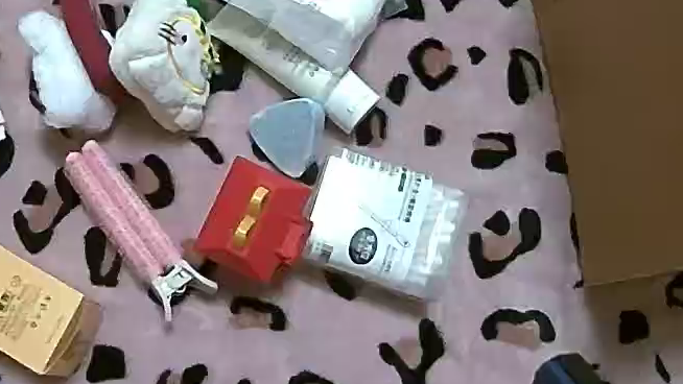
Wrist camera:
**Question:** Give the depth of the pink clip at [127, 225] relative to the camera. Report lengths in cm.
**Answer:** The camera is 33.8 cm from the pink clip at [127, 225].

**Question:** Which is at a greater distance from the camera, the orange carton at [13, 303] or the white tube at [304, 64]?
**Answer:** The white tube is the more distant one.

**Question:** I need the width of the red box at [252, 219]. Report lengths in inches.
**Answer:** About 2.0 in.

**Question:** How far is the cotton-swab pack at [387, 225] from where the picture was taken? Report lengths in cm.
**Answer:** About 32.7 cm.

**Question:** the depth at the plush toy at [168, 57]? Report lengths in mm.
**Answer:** Estimated at 336 mm.

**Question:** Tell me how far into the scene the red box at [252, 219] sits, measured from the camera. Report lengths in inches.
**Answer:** Somewhere near 12.5 in.

